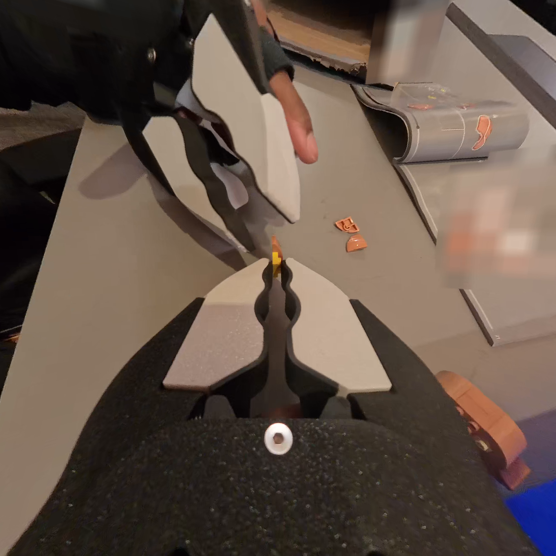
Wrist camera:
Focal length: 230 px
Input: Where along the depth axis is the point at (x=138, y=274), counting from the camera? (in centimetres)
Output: Approx. 17.6 centimetres
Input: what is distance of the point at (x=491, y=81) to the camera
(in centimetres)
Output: Approx. 34.4 centimetres
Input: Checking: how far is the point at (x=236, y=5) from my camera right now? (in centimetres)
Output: Approx. 9.4 centimetres
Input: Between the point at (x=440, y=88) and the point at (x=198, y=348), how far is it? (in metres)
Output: Approx. 0.438 metres
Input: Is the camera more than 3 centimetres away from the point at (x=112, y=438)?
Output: Yes
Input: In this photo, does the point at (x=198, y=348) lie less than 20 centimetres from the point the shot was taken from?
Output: Yes
